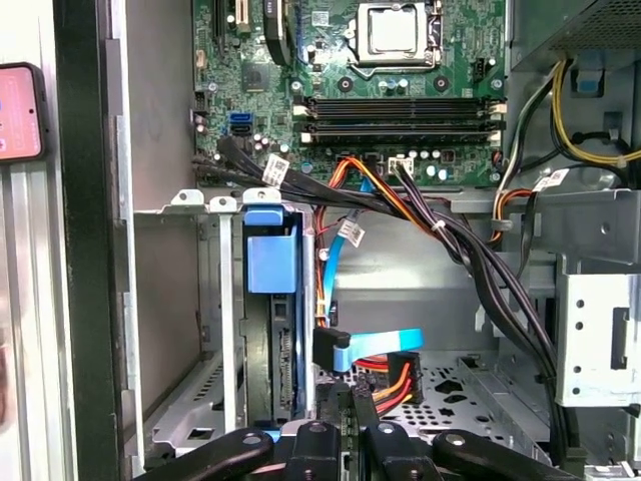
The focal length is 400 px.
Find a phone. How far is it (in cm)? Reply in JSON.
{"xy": [21, 79], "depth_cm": 32.1}
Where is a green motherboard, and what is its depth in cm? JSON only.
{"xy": [241, 82], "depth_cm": 31.3}
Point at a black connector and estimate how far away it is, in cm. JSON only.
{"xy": [397, 360], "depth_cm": 18.7}
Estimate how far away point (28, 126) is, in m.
0.325
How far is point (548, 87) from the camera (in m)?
0.298
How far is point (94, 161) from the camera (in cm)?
16.3
